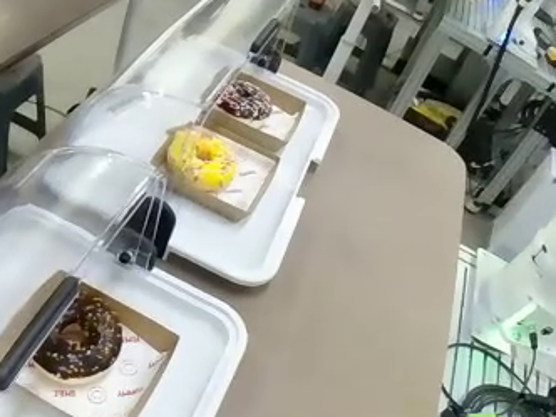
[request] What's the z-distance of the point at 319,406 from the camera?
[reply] 0.626 m
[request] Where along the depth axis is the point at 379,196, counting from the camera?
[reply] 0.916 m
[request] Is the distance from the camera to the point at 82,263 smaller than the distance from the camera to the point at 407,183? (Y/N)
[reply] Y
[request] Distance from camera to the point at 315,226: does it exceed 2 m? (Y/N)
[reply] N
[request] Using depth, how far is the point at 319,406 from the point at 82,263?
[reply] 0.294 m
